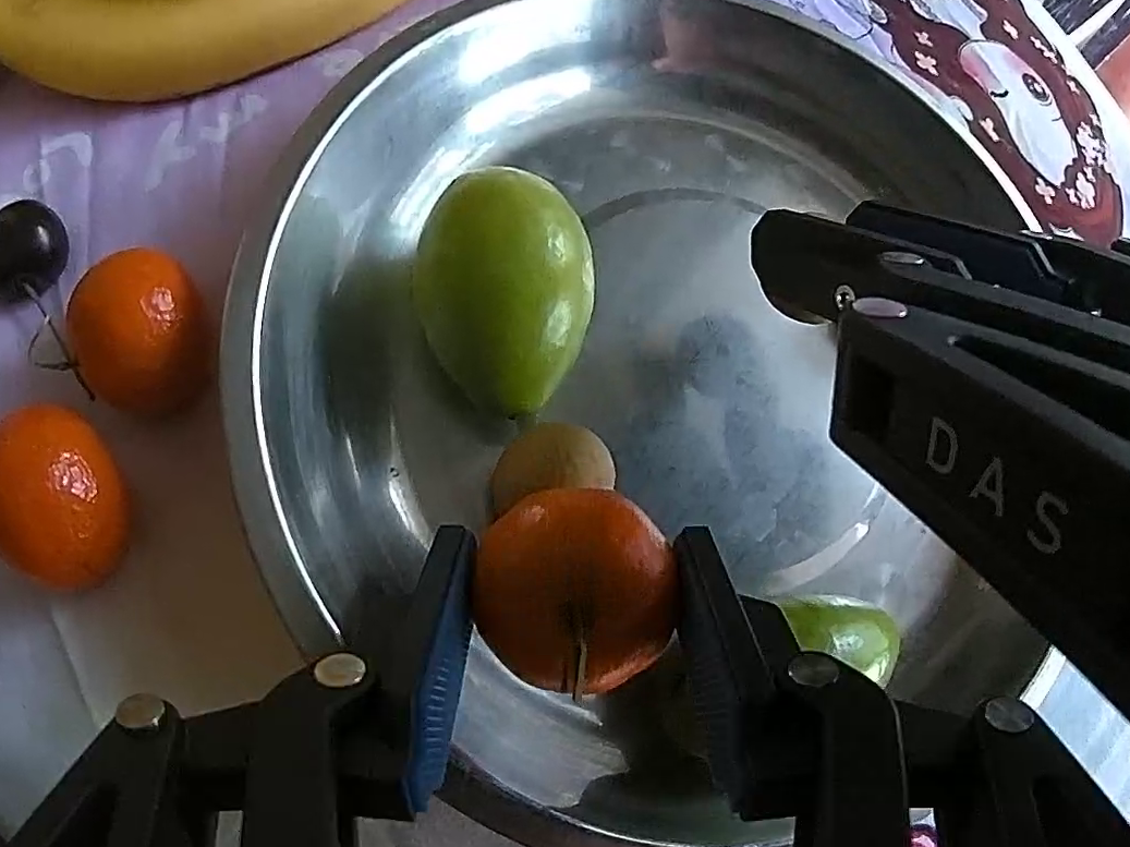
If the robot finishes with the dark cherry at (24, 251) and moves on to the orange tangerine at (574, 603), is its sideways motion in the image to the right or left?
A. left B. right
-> B. right
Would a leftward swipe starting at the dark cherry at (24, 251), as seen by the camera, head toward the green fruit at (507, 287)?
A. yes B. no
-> B. no
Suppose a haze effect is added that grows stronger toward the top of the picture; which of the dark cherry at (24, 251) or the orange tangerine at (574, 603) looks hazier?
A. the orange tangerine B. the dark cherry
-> B. the dark cherry
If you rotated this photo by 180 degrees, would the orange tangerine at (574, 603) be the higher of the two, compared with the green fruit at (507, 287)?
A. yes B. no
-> A. yes
